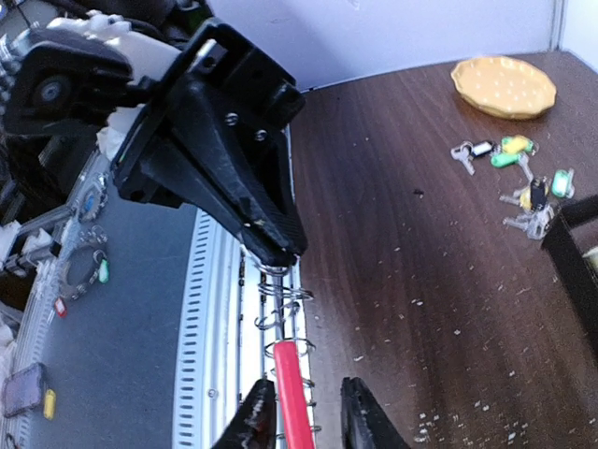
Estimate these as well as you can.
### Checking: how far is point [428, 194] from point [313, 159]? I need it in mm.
183 mm

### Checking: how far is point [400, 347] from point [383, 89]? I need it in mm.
455 mm

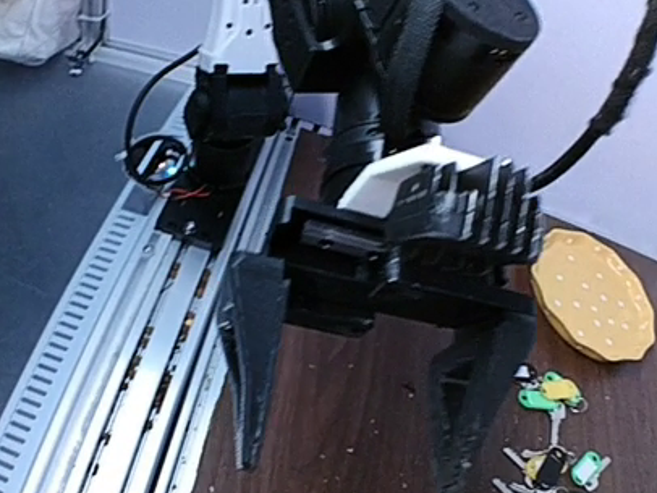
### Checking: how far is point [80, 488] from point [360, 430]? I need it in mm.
232 mm

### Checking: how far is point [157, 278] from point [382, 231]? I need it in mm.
321 mm

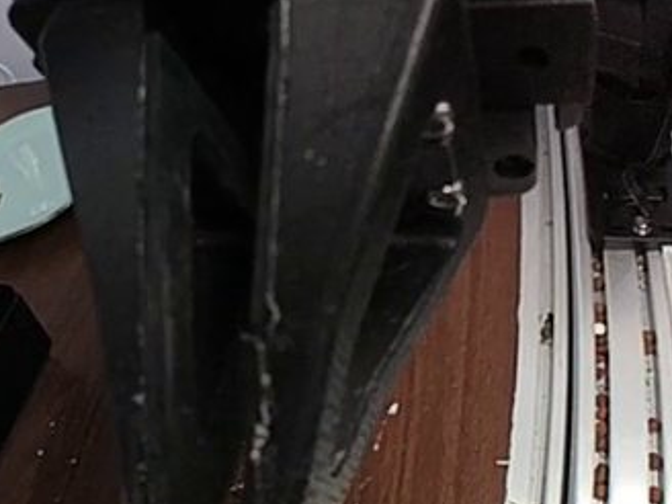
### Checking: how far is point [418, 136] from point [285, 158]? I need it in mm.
16 mm

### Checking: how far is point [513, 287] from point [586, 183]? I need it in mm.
104 mm

